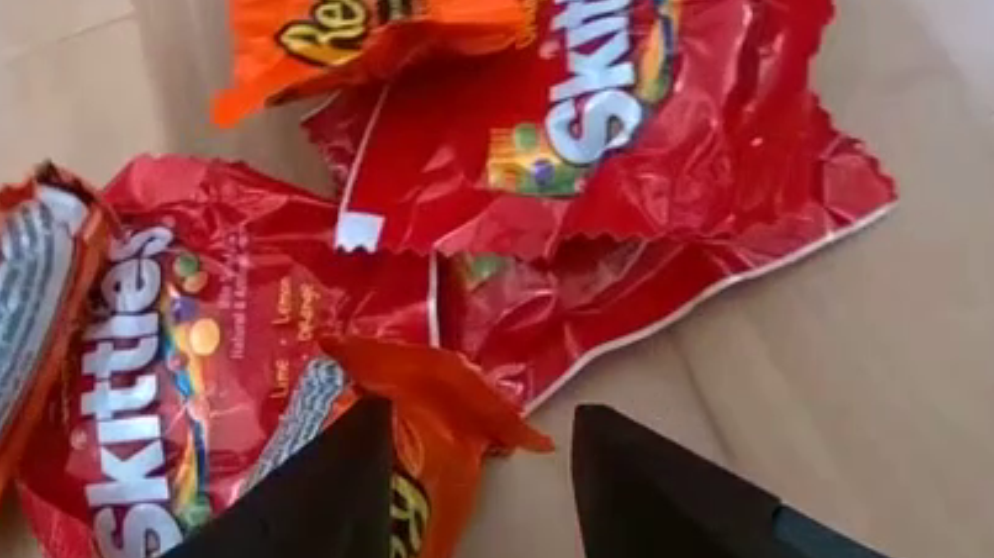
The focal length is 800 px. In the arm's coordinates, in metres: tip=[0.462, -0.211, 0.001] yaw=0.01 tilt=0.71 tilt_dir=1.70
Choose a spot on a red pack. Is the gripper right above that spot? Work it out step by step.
Red pack: pixel (250, 225)
Spot straight below the gripper: (498, 448)
Offset right in the picture ≈ -0.039 m
Offset up in the picture ≈ 0.035 m
Picture right, in the arm's axes = (cos(yaw), sin(yaw)) = (cos(0.01), sin(0.01)) = (1.000, 0.010)
Picture up, in the arm's axes = (-sin(yaw), cos(yaw)) = (-0.010, 1.000)
Move = offset right * picture right + offset up * picture up = -0.039 * (1.000, 0.010) + 0.035 * (-0.010, 1.000) = (-0.039, 0.035) m
Target = tip + move = (0.462, -0.211) + (-0.039, 0.035) = (0.423, -0.176) m
Distance to move = sqrt((-0.039)^2 + 0.035^2) = 0.052 m
Lined up (within 0.02 m)? 0.052 >= 0.02, so no
